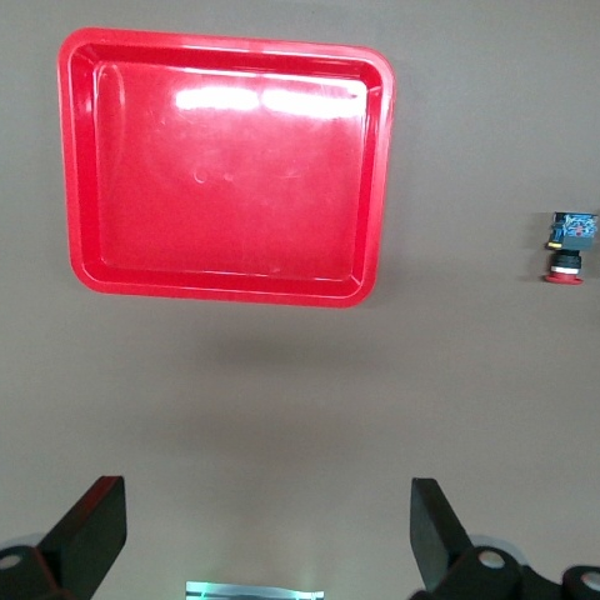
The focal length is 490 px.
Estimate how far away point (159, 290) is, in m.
0.54
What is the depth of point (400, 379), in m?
0.59
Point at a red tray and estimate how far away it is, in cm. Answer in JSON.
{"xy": [228, 174], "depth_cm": 52.5}
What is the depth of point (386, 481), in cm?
63.3
